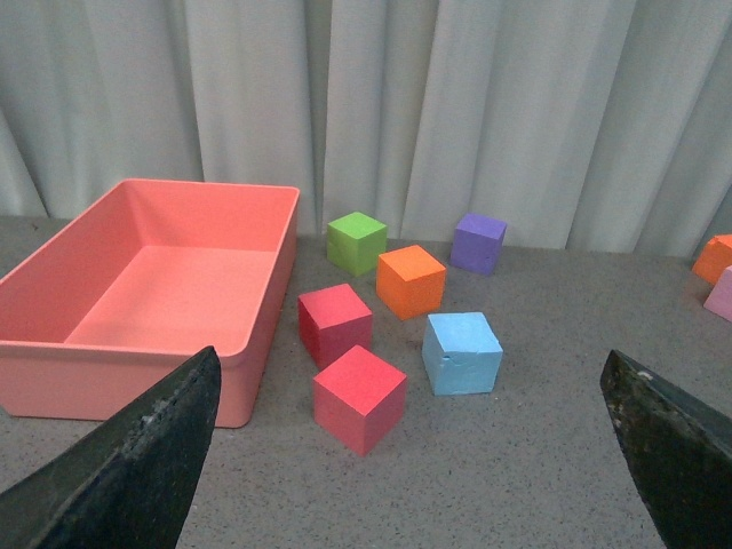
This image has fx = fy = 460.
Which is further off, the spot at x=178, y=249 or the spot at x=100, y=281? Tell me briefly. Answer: The more distant is the spot at x=178, y=249.
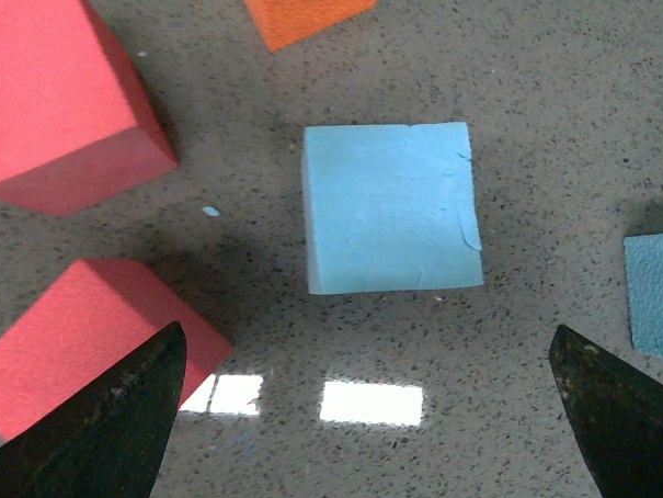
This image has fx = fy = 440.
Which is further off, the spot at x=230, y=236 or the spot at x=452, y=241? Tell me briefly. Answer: The more distant is the spot at x=230, y=236.
